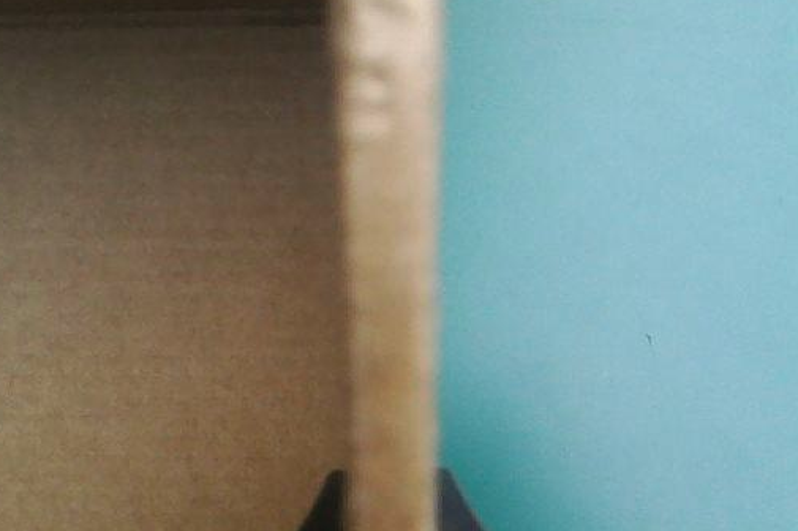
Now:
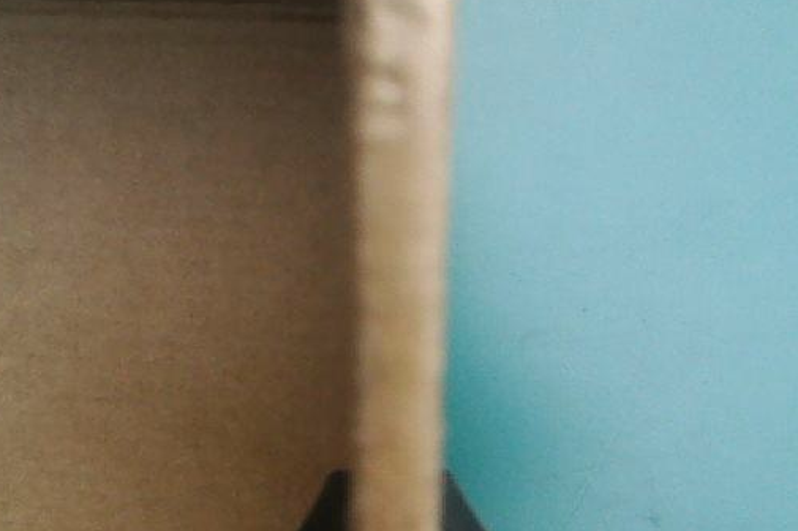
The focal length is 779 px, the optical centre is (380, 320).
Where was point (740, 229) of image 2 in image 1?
[561, 384]
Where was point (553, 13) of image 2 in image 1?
[465, 254]
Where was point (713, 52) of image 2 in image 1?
[553, 282]
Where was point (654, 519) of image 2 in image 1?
out of view
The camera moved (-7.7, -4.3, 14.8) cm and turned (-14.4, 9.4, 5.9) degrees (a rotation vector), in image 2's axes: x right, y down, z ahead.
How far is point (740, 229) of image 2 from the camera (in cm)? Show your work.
Same point in image 1: (561, 384)
Lens distortion: small
Corrected for the turn = (561, 384) rotated by (14.4, -9.4, -5.9) degrees = (427, 175)
Parallax in x = 427 − 740 = -313 px
Pixels from centre = 427 − 380 = 47 px
Depth = (focal length × move right − pixels from centre × move ahead) ÷ parallax = (779 × (-7.7) − 47 × 14.8) ÷ (-313) = (-5998.3 − 695.6) ÷ (-313) = -6693.9 ÷ (-313) = 21.4 cm
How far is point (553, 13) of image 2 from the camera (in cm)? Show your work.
Same point in image 1: (465, 254)
Lens distortion: small
Corrected for the turn = (465, 254) rotated by (14.4, -9.4, -5.9) degrees = (319, 46)
Parallax in x = 319 − 553 = -234 px
Pixels from centre = 319 − 380 = -61 px
Depth = (focal length × move right − pixels from centre × move ahead) ÷ parallax = (779 × (-7.7) − (-61) × 14.8) ÷ (-234) = (-5998.3 − (-902.8)) ÷ (-234) = -5095.5 ÷ (-234) = 21.8 cm
